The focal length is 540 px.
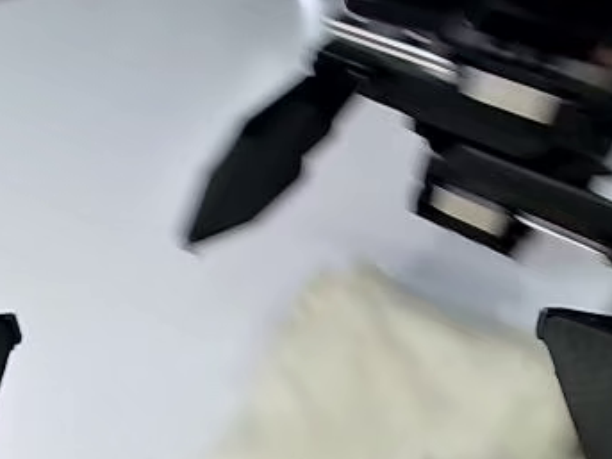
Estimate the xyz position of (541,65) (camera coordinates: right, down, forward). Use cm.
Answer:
(6.6, -4.5, 15.8)

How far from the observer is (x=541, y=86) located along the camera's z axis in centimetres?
15.7

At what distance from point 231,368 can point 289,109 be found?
0.114 meters

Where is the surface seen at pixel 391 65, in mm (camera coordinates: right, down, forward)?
(26, -48, 171)

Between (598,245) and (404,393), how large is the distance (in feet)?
0.360

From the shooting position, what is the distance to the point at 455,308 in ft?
0.988

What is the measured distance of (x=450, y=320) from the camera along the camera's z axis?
0.290m

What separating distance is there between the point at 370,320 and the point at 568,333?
0.632ft

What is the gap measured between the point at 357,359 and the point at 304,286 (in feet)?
0.196

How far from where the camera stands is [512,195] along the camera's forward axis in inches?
6.51

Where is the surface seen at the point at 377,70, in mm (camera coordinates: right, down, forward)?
(22, -48, 176)

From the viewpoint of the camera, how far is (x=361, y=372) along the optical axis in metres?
0.242

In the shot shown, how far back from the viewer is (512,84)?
0.521 feet

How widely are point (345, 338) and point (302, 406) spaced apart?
0.174ft

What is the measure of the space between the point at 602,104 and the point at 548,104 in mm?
15

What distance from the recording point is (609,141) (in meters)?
0.160

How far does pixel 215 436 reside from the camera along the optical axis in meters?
0.197

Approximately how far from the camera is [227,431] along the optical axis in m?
0.199
